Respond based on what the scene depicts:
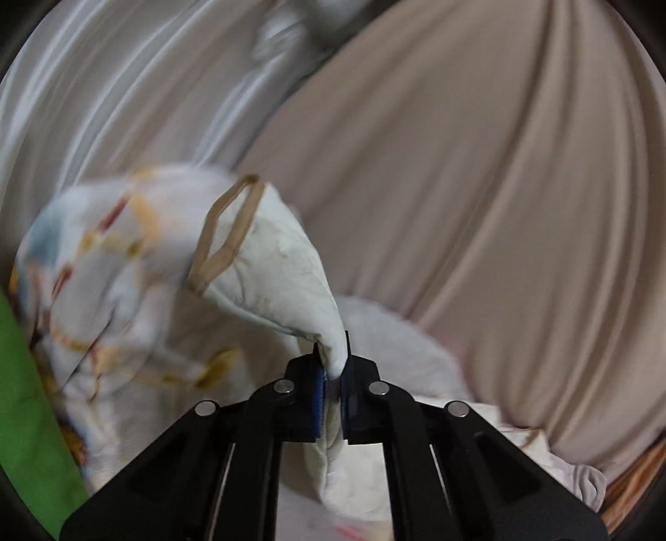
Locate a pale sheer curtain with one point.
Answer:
[104, 104]

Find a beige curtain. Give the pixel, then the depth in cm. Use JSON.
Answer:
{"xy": [478, 187], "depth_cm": 28.8}

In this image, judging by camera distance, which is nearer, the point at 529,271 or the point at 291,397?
the point at 291,397

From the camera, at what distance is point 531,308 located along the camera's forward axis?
302 mm

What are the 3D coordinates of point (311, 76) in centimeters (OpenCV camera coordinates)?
(-2.8, -28.3, 28.7)

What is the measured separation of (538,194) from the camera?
0.801 ft

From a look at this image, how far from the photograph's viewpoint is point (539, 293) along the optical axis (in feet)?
0.939

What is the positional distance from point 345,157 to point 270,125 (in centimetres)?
11.8

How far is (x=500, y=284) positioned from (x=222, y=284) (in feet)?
1.203

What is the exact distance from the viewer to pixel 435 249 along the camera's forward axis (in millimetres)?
342

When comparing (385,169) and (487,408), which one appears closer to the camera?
(385,169)

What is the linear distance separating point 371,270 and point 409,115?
0.232 meters

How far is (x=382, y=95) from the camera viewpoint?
0.269 metres

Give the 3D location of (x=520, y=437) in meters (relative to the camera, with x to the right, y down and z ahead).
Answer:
(0.450, 0.388, 0.384)

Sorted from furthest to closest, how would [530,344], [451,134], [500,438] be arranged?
1. [530,344]
2. [451,134]
3. [500,438]

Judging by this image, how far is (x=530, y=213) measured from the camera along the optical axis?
259 mm

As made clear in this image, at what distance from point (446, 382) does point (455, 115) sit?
42.0 centimetres

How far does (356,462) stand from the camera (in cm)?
25.9

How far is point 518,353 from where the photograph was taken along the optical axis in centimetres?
33.7
